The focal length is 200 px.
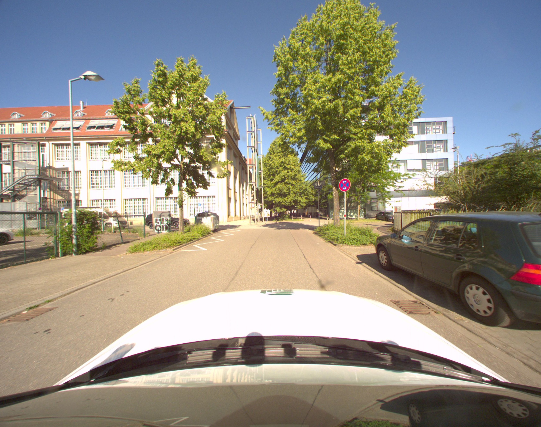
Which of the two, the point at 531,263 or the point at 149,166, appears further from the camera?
the point at 149,166

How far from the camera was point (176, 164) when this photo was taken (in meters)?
12.1

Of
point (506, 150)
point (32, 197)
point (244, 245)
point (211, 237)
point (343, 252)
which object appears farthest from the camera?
point (32, 197)

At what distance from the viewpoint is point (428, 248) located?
3.62 m

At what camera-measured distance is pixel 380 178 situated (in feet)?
94.5

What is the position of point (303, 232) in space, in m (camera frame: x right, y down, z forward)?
(2.04, 1.41, 14.24)

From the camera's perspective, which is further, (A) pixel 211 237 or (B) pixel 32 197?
(B) pixel 32 197

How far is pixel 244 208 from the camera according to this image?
60.6 metres

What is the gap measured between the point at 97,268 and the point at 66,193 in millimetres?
43669

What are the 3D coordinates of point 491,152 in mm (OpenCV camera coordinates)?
(16663, -4554, 15553)

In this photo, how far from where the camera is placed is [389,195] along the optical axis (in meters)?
29.0

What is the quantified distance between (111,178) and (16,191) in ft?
39.3

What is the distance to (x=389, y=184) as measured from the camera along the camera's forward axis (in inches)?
1138

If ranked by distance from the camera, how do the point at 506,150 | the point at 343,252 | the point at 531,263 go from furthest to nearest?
1. the point at 506,150
2. the point at 343,252
3. the point at 531,263

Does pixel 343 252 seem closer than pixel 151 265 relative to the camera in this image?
No

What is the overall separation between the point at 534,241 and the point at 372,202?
35768 millimetres

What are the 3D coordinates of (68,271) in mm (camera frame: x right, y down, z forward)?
(-5981, 1706, 5892)

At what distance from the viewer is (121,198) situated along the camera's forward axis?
36.0 meters

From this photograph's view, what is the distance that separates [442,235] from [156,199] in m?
40.6

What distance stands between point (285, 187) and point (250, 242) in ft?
72.4

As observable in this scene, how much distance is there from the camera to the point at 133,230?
17934mm

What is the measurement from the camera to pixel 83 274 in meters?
5.65

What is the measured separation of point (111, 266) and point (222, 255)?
134 inches
